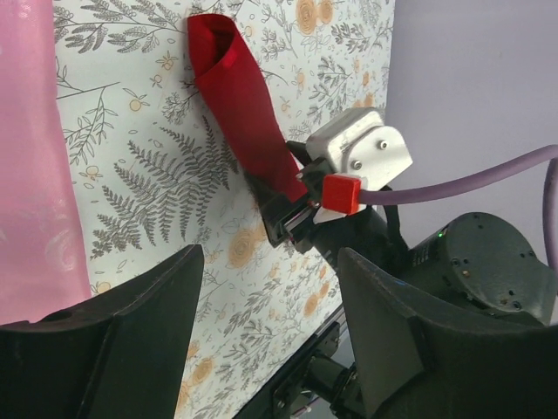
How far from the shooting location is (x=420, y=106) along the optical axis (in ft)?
1.95

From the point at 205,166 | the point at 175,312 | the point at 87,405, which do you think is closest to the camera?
the point at 87,405

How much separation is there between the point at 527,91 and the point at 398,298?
57.0cm

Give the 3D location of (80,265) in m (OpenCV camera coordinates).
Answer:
(-0.131, 0.036, 0.232)

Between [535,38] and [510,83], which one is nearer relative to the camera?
[535,38]

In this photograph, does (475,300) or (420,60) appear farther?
(420,60)

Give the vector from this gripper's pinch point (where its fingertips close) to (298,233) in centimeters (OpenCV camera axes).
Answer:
(2.0, -0.3, 9.5)

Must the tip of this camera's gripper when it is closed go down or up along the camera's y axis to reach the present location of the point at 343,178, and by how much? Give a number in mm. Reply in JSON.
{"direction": "up", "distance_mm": 36}

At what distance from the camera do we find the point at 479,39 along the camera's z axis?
51.4 centimetres

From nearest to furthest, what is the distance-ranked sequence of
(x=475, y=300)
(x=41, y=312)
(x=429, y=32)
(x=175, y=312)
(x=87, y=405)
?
(x=87, y=405) → (x=175, y=312) → (x=475, y=300) → (x=41, y=312) → (x=429, y=32)

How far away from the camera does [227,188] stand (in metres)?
0.34

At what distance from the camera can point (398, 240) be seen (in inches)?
10.03

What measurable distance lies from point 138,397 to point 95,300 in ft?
0.09

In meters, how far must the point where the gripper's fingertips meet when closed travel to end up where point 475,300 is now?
0.11

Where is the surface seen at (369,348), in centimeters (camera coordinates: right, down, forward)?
(2.9, 4.1, 10.2)

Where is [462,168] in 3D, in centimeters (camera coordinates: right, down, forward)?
(32.8, -7.7, 58.5)

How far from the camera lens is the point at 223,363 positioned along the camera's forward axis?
0.40 m

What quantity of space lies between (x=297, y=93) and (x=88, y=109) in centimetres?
23.5

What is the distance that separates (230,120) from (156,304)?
0.23m

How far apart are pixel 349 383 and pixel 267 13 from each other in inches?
20.28

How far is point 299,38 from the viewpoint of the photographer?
370 mm

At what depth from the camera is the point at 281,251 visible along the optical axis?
1.447ft

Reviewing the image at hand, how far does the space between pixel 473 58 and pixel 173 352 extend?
611mm

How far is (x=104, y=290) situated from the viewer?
0.858ft

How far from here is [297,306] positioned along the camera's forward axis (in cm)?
51.1

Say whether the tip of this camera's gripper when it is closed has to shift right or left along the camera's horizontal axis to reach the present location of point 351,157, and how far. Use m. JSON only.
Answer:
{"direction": "right", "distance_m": 0.045}

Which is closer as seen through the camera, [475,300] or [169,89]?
[475,300]
